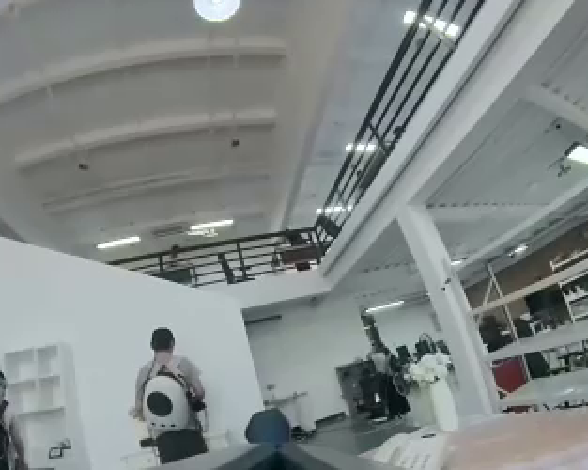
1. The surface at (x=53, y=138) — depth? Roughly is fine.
approximately 4.4 m
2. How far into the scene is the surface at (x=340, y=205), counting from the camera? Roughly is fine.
approximately 4.6 m
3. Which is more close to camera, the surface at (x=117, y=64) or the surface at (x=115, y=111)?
the surface at (x=117, y=64)
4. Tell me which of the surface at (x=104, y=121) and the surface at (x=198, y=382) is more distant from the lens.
the surface at (x=104, y=121)
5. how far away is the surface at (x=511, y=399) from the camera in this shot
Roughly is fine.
approximately 1.8 m
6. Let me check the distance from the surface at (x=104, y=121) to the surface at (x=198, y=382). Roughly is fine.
approximately 5.0 m
